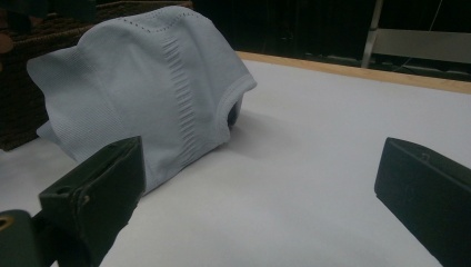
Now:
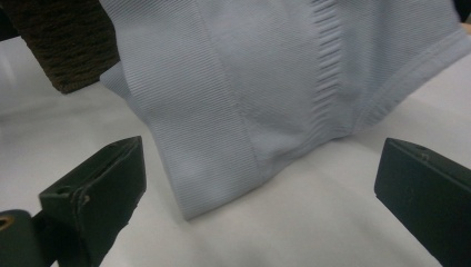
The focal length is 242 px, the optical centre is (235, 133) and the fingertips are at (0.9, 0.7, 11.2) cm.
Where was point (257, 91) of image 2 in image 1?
[141, 123]
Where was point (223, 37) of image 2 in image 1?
[116, 93]
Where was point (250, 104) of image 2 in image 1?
[138, 132]
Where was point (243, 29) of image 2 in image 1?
[128, 87]
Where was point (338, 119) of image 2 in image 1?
[204, 135]
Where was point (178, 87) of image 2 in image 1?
[89, 127]
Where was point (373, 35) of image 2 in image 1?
[208, 82]
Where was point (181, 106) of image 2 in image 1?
[93, 139]
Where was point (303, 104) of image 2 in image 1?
[173, 127]
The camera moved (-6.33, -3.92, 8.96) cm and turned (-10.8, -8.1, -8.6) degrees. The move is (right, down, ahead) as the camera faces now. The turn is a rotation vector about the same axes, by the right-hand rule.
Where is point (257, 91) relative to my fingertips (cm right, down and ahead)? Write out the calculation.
Match in image 1: (141, 123)
Lens distortion: small
Without the rotation = (141, 123) rotated by (10.8, 8.1, 8.6) degrees = (182, 67)
Disparity in x = 182 - 257 = -75 px
Pixels from centre = 182 - 235 = -53 px
Depth = (focal length * move right - pixels from centre * move ahead) / disparity = (242 * (-6.33) - (-53) * 8.96) / (-75) = (-1531.86 - (-474.88)) / (-75) = -1056.98 / (-75) = 14.1 cm
Right of the camera = (x - centre x) * depth / focal length = (257 - 235) * 14.1 / 242 = 1.3 cm
Down from the camera = (y - centre y) * depth / focal length = (91 - 133) * 14.1 / 242 = -2.4 cm
Offset = (right, down, depth) - fingertips = (1.3, -2.4, 14.1) - (0.9, 0.7, 11.2) = (0.4, -3.1, 2.9) cm
Would the fingertips close on that exact spot? no
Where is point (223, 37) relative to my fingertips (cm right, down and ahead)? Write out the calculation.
Match in image 1: (116, 93)
Lens distortion: small
Without the rotation = (116, 93) rotated by (10.8, 8.1, 8.6) degrees = (161, 33)
Disparity in x = 161 - 223 = -62 px
Pixels from centre = 161 - 235 = -74 px
Depth = (focal length * move right - pixels from centre * move ahead) / disparity = (242 * (-6.33) - (-74) * 8.96) / (-62) = (-1531.86 - (-663.04)) / (-62) = -868.82 / (-62) = 14.0 cm
Right of the camera = (x - centre x) * depth / focal length = (223 - 235) * 14.0 / 242 = -0.7 cm
Down from the camera = (y - centre y) * depth / focal length = (37 - 133) * 14.0 / 242 = -5.6 cm
Offset = (right, down, depth) - fingertips = (-0.7, -5.6, 14.0) - (0.9, 0.7, 11.2) = (-1.6, -6.3, 2.8) cm
Would the fingertips close on that exact spot? no
